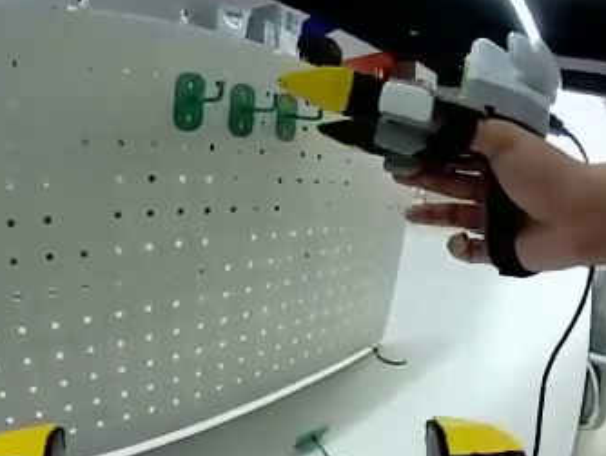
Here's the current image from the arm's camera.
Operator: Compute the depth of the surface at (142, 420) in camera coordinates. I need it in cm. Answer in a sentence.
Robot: Looking through the camera, the surface at (142, 420) is about 29.8 cm away.
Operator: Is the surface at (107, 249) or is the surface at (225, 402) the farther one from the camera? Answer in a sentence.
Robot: Out of the surface at (107, 249) and the surface at (225, 402), the one further from the camera is the surface at (225, 402).
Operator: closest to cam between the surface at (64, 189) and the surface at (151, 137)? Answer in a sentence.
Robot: Of the surface at (64, 189) and the surface at (151, 137), nearest the camera position is the surface at (64, 189).
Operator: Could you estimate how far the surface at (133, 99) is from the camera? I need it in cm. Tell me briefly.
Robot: The depth at the surface at (133, 99) is 23.8 cm.
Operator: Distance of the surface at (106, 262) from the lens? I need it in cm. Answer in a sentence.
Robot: Seen from the camera, the surface at (106, 262) lies at a depth of 24.9 cm.
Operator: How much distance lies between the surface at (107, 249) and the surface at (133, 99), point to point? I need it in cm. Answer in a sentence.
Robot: distance from the surface at (107, 249) to the surface at (133, 99) is roughly 10.9 cm
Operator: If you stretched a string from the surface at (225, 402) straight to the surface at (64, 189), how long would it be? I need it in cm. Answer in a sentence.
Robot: The surface at (64, 189) lies at a distance from the surface at (225, 402) of about 27.4 cm.
